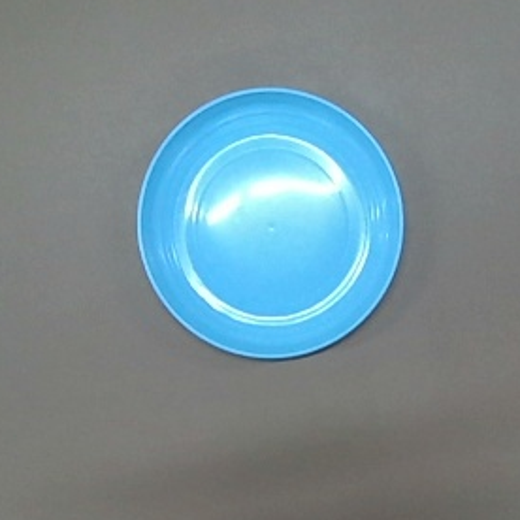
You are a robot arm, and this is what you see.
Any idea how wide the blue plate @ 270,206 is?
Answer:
About 0.197 m.
